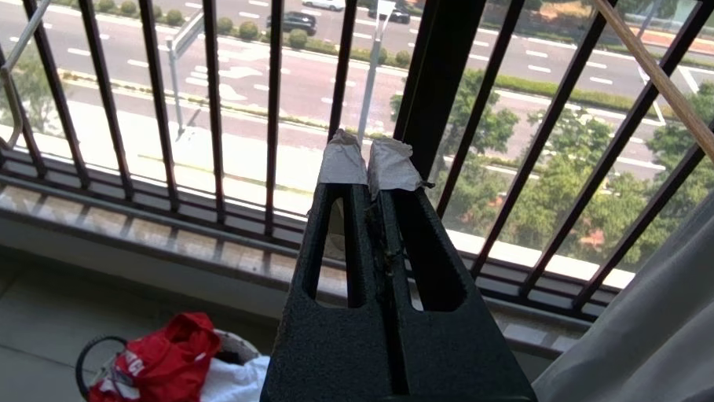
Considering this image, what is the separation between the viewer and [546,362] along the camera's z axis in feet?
4.121

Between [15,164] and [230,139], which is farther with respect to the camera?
[15,164]

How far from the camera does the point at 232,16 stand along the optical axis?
2.962 ft

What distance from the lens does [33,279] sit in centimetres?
145.8

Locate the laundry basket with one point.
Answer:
(93, 352)

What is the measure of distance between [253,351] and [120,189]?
585 millimetres

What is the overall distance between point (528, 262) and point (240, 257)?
2.302ft

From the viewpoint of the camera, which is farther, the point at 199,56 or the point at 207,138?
the point at 207,138

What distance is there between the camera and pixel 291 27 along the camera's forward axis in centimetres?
90.3

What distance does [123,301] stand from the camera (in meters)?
1.453

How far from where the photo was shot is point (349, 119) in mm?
1024

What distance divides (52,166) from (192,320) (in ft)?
2.129

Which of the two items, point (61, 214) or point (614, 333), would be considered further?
point (61, 214)

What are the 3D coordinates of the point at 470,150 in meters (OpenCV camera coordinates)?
(0.225, -0.102, 1.038)

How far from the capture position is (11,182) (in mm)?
1317

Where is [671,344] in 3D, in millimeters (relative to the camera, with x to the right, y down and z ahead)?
(353, 160, 607)

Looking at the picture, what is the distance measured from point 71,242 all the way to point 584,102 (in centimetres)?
127.8

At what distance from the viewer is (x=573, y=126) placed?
946 mm
